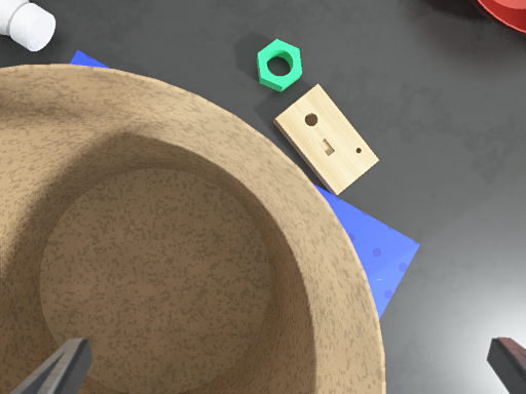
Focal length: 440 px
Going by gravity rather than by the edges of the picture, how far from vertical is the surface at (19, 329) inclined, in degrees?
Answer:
7
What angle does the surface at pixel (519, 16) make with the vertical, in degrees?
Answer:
57
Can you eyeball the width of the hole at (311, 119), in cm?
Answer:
1
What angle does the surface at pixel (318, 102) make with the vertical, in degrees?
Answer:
90
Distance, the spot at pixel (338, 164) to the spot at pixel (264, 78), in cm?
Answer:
9
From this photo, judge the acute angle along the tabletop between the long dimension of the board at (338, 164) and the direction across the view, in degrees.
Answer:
51
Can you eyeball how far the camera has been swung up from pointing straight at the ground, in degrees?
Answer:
4
